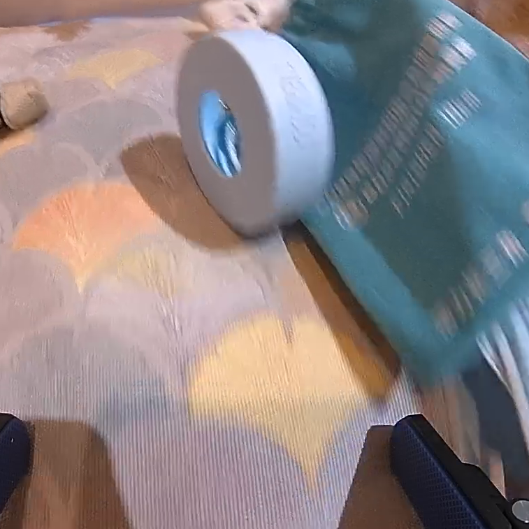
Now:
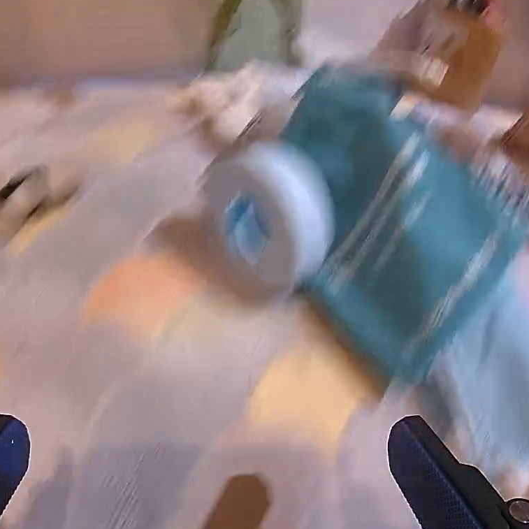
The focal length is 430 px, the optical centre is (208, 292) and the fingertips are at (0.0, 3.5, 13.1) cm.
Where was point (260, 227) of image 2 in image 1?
[236, 137]
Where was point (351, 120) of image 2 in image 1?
out of view
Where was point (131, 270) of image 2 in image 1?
[82, 197]
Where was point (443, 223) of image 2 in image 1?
[499, 134]
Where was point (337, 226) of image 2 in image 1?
[340, 141]
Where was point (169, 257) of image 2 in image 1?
[132, 183]
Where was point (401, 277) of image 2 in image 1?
[436, 214]
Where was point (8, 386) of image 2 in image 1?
out of view
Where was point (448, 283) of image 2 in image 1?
[508, 221]
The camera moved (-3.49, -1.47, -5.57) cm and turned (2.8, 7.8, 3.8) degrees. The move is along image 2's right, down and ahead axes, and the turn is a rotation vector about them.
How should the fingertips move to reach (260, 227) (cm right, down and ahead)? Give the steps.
In image 1: (236, 137)
Lens distortion: small
With the camera's turn undone = (236, 137) rotated by (-2.8, -7.8, -3.8) degrees = (168, 161)
Disparity in x = 168 − 260 = -92 px
Pixels from centre = 168 − 208 = -40 px
Depth = (focal length × move right − pixels from centre × move ahead) ÷ disparity = (430 × (-3.49) − (-40) × (-5.57)) ÷ (-92) = (-1500.7 − 222.8) ÷ (-92) = -1723.5 ÷ (-92) = 18.7 cm
Right of the camera = (x − centre x) × depth ÷ focal length = (260 − 208) × 18.7 ÷ 430 = 2.3 cm
Down from the camera = (y − centre y) × depth ÷ focal length = (227 − 292) × 18.7 ÷ 430 = -2.8 cm
Offset = (right, down, depth) − fingertips = (2.3, -2.8, 18.7) − (0.0, 3.5, 13.1) = (2.3, -6.3, 5.6) cm
Between the fingers? no
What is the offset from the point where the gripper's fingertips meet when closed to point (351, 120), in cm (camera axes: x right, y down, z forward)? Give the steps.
In image 1: out of view, so can't triangulate
Estimated depth ≈ 17.7 cm
Right of the camera ≈ 6.5 cm
Down from the camera ≈ -7.8 cm
Offset = (right, down, depth) − fingertips = (6.5, -7.8, 17.7) − (0.0, 3.5, 13.1) = (6.5, -11.3, 4.6) cm
Between the fingers? no
